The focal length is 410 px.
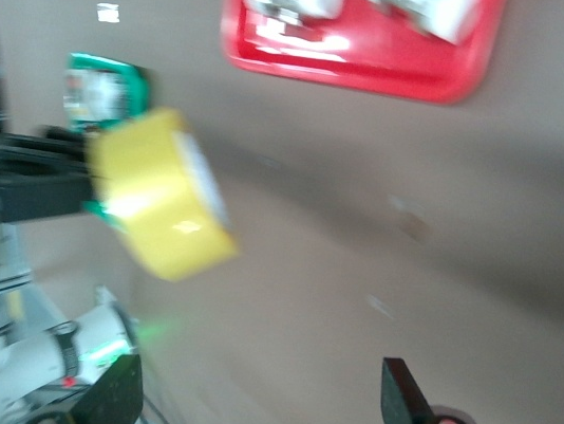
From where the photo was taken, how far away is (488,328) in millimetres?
408

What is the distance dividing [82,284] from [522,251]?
3.670 ft

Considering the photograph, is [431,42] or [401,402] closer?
[401,402]

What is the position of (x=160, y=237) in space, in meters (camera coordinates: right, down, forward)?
(-0.081, 0.017, 0.274)

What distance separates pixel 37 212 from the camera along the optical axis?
1.056ft

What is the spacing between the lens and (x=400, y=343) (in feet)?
1.582

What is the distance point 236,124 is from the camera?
23.88 inches

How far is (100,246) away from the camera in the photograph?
3.345 ft

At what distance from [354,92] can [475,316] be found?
0.276m

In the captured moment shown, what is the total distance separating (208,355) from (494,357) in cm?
53.0

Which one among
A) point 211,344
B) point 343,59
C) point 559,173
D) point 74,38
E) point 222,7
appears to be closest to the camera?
point 559,173

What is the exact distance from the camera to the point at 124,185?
266 mm

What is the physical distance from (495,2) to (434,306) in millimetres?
302

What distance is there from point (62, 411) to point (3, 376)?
0.928 meters

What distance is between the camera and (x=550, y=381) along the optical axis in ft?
1.235

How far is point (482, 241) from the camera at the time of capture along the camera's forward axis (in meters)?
0.398

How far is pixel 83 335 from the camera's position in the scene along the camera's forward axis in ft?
3.119

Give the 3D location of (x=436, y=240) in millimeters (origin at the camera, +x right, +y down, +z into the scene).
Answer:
(165, 30, 429)

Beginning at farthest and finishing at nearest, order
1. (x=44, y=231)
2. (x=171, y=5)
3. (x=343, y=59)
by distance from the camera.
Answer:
(x=44, y=231) → (x=171, y=5) → (x=343, y=59)

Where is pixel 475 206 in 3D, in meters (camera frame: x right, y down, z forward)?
(0.191, -0.005, 0.396)

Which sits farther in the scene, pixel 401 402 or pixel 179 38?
pixel 179 38

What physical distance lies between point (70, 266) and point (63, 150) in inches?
38.66

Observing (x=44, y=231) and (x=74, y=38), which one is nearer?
(x=74, y=38)
